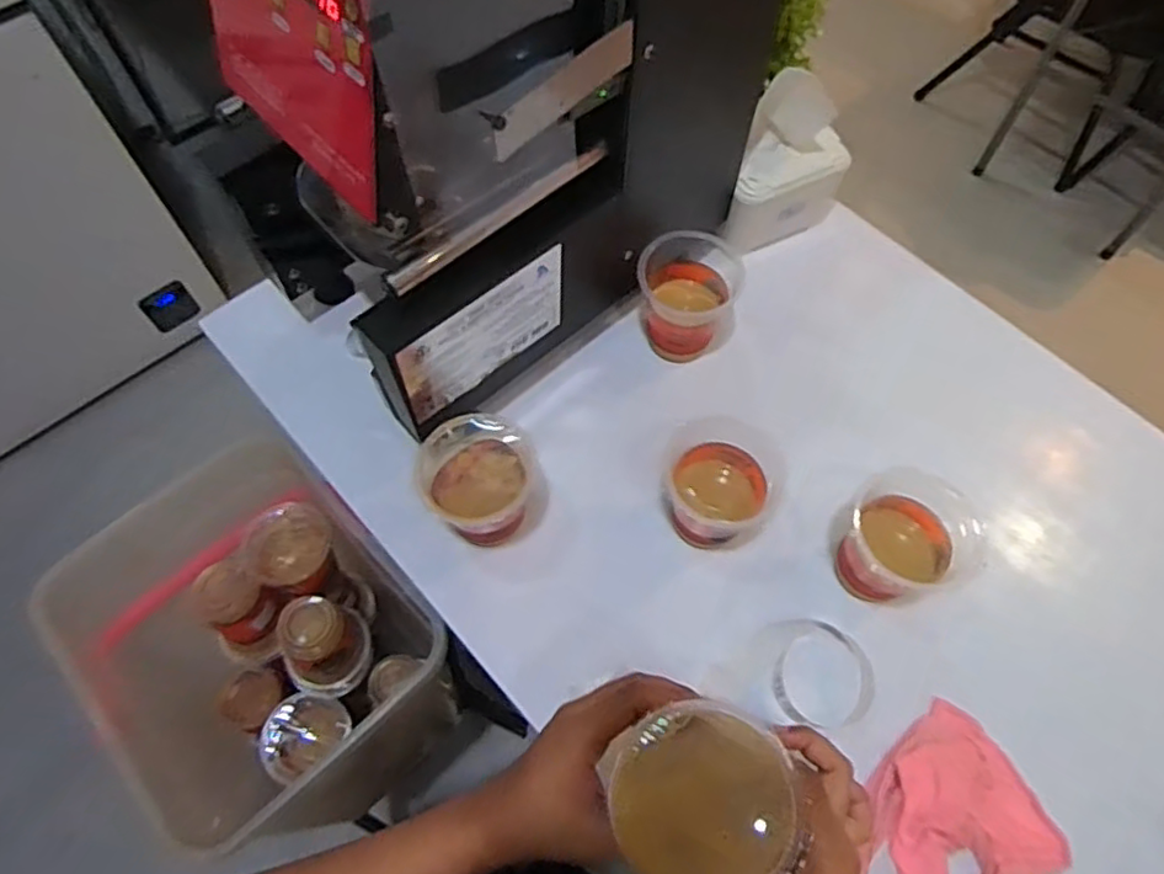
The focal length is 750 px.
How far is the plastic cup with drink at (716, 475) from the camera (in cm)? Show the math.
Opposite edges: (723, 417), (723, 549)
Real span ≈ 10.6 cm
Span in pixels = 549 - 417 = 132 px
Depth = focal length * real span / span in pixels = 750 * 10.6 / 132 = 60.2 cm
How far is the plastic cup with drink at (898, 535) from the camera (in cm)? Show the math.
Opposite edges: (830, 535), (984, 535)
Real span ≈ 12.1 cm
Span in pixels = 984 - 830 = 154 px
Depth = focal length * real span / span in pixels = 750 * 12.1 / 154 = 58.9 cm
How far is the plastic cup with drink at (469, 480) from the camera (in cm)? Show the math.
Opposite edges: (478, 412), (478, 546)
Real span ≈ 10.8 cm
Span in pixels = 546 - 412 = 134 px
Depth = focal length * real span / span in pixels = 750 * 10.8 / 134 = 60.4 cm
